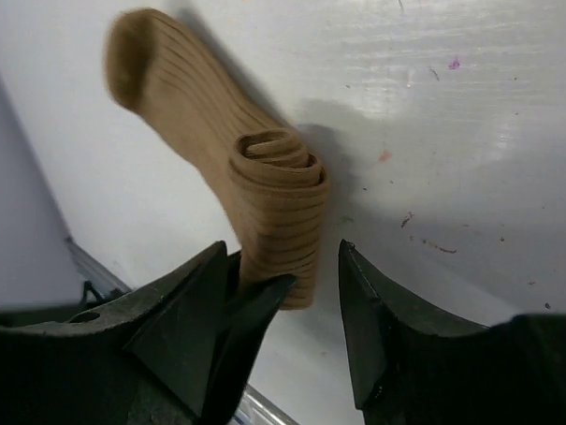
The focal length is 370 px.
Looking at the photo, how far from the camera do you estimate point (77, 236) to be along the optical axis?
1.964ft

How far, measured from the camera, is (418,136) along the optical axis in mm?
127

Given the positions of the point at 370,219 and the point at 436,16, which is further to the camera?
the point at 370,219

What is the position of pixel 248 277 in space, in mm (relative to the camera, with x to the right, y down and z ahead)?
(-16, 30, 170)

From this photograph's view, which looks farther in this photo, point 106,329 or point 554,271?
point 554,271

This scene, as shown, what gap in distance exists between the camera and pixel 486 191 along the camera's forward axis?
0.119m

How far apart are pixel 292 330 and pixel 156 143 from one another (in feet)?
0.535

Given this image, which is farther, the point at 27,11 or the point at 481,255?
the point at 27,11

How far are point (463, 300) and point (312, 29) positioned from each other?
0.121 m

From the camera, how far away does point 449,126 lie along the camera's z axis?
0.388 feet

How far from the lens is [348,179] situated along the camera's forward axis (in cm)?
15.8

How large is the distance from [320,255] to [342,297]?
2.44 inches

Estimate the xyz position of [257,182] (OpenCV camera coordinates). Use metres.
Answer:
(-0.010, -0.012, 0.148)

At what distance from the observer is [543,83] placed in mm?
96

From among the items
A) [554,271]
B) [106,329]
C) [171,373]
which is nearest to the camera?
[106,329]

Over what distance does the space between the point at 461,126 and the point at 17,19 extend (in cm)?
42.6

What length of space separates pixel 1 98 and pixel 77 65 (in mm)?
360

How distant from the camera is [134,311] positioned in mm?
82

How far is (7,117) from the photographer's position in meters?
0.571

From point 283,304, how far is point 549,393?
16.0cm

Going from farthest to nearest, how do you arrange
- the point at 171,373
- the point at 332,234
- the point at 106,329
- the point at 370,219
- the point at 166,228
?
the point at 166,228, the point at 332,234, the point at 370,219, the point at 171,373, the point at 106,329

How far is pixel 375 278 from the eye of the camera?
0.341ft

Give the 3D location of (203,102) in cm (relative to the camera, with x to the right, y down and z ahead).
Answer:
(-4.1, -5.7, 19.2)
